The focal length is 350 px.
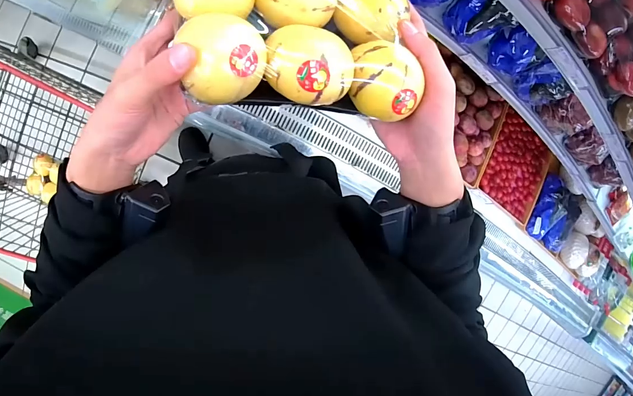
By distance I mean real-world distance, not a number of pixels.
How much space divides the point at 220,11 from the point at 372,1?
11.3cm

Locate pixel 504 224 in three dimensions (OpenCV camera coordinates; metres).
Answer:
(0.643, 0.075, 1.060)

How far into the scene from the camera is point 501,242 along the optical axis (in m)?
1.089

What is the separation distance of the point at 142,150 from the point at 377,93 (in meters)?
0.182

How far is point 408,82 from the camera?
0.777ft

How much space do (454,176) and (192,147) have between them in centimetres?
124.5

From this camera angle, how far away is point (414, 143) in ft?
0.918

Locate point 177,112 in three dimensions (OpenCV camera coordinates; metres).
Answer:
(-0.109, -0.070, 0.260)

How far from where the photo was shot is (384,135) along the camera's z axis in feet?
0.980

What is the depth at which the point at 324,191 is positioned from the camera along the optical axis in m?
0.367

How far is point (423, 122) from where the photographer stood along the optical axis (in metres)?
0.259

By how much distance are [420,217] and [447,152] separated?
0.070 m

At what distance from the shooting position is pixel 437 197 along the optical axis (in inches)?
11.69

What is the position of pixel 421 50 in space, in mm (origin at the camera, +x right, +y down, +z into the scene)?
(84, -111, 242)

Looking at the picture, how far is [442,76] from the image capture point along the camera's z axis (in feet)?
0.805

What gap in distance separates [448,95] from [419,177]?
78 mm

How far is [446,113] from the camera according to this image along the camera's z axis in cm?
25.2
